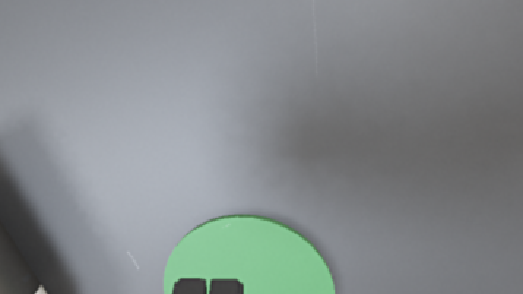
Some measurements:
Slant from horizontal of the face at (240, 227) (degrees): 0
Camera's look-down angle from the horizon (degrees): 75
